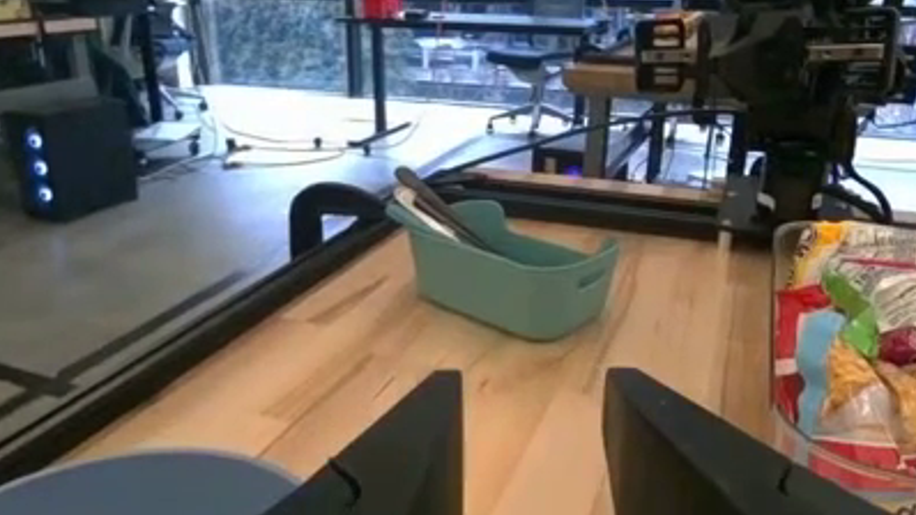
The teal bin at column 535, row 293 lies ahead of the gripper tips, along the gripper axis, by 0.368 m.
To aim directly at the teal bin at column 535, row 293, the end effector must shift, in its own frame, down.
